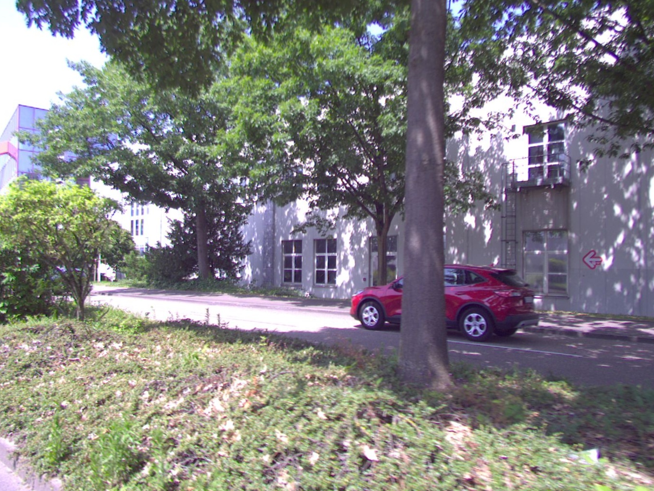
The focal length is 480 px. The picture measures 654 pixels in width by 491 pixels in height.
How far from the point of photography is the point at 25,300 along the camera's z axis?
9298mm

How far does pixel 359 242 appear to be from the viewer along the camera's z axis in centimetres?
2946

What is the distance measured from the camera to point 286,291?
1078 inches

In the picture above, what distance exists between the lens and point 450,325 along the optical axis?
1065 centimetres

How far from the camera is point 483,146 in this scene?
81.1 ft

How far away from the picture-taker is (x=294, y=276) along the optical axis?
109 feet

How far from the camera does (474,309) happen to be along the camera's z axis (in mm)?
10243

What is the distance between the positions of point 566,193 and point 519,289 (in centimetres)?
1457

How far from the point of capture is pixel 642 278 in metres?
20.2

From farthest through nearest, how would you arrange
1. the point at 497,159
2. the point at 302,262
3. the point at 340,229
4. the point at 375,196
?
the point at 302,262 → the point at 340,229 → the point at 497,159 → the point at 375,196

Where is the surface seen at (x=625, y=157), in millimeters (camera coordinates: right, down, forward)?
(8723, -2481, 14292)

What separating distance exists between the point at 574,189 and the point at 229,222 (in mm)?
17773

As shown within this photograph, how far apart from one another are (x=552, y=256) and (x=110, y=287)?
90.5 ft

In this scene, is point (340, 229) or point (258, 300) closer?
point (258, 300)

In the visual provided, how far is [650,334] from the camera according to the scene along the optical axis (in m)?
11.4

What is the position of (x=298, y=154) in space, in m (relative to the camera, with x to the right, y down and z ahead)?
(-1.04, -3.18, 17.32)

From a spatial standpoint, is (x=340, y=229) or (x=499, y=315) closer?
(x=499, y=315)

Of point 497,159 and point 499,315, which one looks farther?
point 497,159

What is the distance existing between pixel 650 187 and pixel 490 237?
271 inches

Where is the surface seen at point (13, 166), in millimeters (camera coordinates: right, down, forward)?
(-34210, -8399, 51830)

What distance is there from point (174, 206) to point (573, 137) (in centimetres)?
2034

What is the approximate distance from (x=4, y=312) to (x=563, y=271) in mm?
21541

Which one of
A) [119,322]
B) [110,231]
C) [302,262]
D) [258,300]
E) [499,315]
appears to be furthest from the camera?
[302,262]
